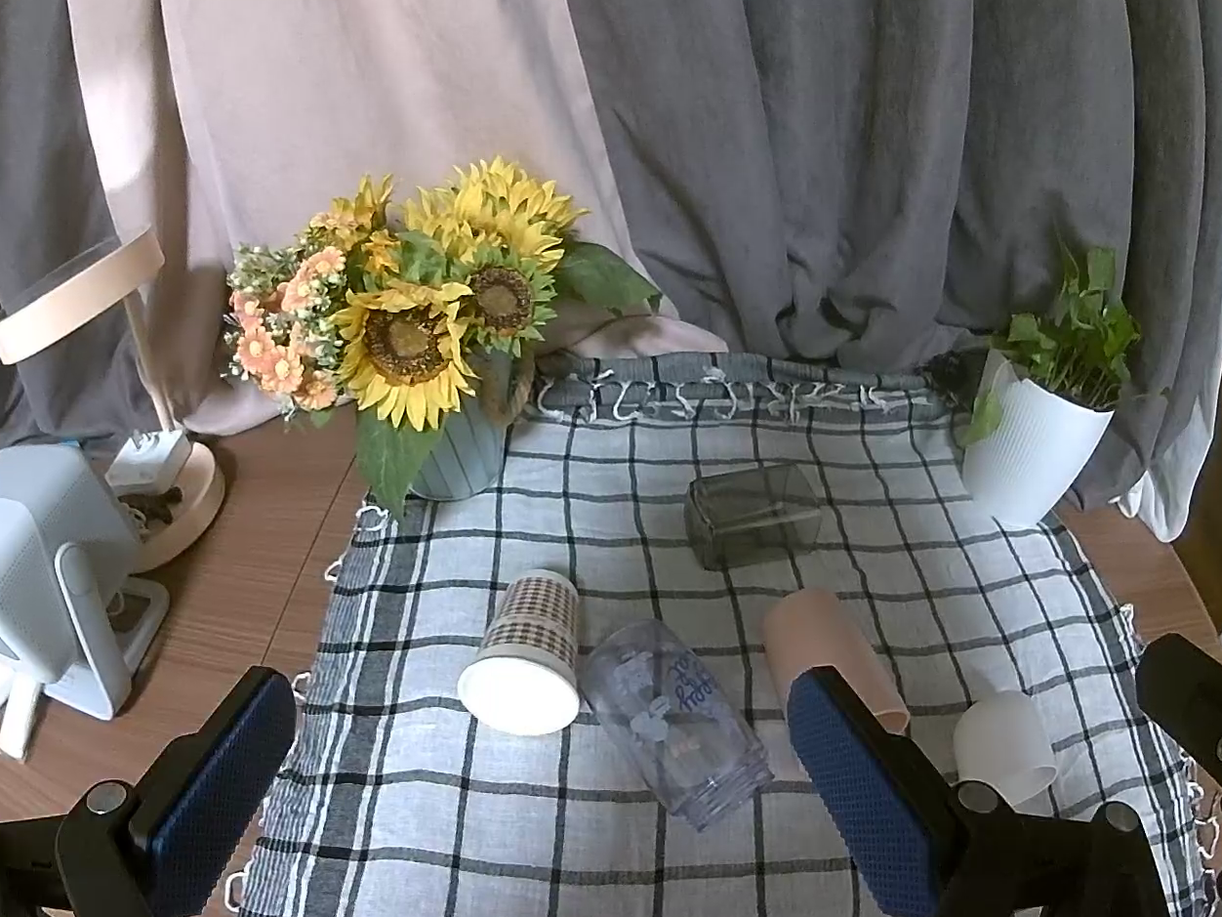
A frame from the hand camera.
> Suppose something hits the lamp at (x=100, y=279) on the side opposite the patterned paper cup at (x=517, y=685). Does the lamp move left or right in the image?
right
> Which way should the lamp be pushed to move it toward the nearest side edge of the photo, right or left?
left
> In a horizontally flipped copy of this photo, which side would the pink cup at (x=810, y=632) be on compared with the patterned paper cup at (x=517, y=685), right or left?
left
